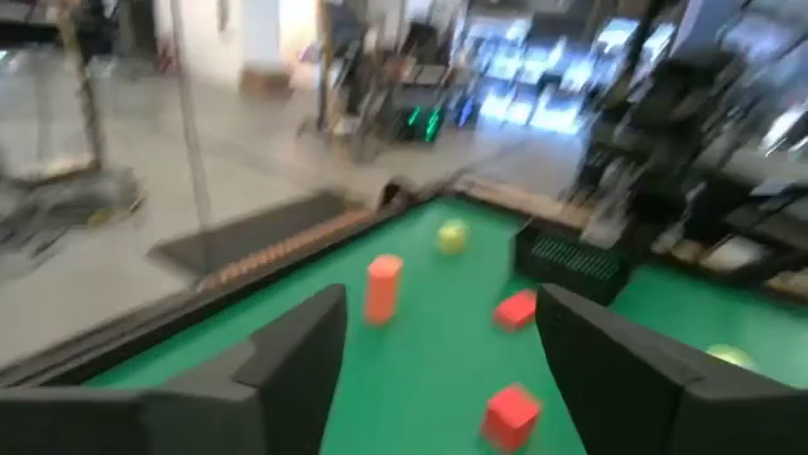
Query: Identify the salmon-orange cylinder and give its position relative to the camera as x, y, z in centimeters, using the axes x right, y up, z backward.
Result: -2.2, -3.5, -41.6
